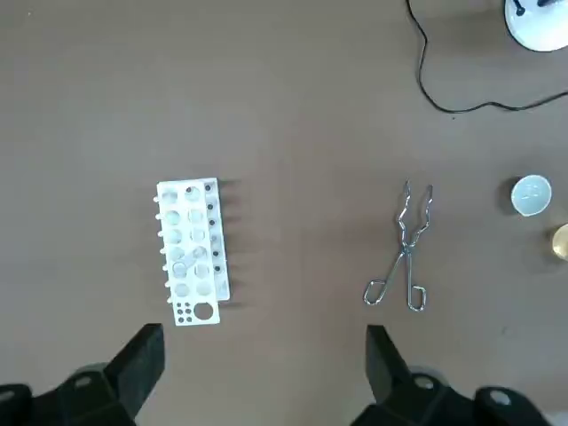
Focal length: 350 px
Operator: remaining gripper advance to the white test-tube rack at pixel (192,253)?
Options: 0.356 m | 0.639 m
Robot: 0.356 m
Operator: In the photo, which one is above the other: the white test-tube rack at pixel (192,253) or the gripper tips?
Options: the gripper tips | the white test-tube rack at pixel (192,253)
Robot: the white test-tube rack at pixel (192,253)
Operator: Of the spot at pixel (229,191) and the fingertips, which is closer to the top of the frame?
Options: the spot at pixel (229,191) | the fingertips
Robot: the spot at pixel (229,191)
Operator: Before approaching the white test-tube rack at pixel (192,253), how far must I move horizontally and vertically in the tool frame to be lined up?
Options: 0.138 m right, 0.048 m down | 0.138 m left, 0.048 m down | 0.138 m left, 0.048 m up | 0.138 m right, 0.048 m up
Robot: 0.138 m left, 0.048 m down
